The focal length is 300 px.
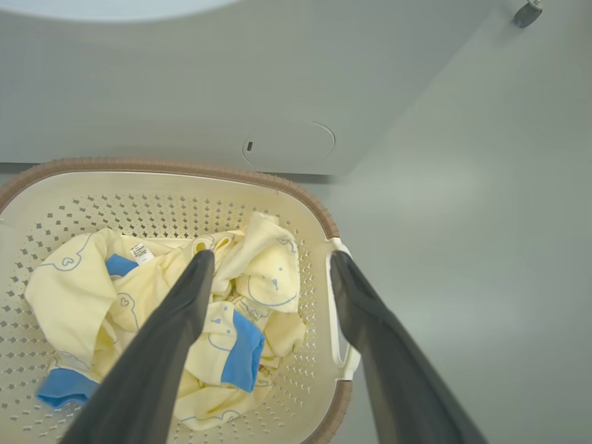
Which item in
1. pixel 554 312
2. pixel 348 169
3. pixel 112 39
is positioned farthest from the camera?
pixel 554 312

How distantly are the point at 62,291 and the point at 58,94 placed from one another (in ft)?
0.56

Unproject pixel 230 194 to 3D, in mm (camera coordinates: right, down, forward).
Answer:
(-63, -26, 287)

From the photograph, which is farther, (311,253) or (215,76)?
(311,253)

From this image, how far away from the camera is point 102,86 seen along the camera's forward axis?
0.23 m

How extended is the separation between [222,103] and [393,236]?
1.054 feet

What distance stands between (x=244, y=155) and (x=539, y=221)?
563mm

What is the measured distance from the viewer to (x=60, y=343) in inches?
9.37

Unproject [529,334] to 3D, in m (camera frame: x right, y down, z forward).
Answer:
(0.359, 0.174, 0.489)

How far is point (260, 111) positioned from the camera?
11.40 inches

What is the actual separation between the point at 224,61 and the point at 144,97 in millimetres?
84

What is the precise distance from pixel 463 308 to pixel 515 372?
11.6 centimetres

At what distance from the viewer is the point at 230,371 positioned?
25.2 cm

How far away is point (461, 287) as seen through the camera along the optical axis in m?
0.48

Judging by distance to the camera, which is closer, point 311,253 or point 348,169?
point 311,253

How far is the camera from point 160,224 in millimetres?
314

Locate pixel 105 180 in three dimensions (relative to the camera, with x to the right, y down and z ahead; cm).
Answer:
(-16.8, -3.7, 25.4)

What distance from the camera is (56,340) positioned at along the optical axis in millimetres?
236

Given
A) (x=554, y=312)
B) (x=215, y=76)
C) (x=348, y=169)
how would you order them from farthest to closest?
(x=554, y=312), (x=348, y=169), (x=215, y=76)

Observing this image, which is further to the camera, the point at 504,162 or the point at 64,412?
the point at 504,162

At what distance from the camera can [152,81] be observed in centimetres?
23.8

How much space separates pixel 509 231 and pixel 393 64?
444mm

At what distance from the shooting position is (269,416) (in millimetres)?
264
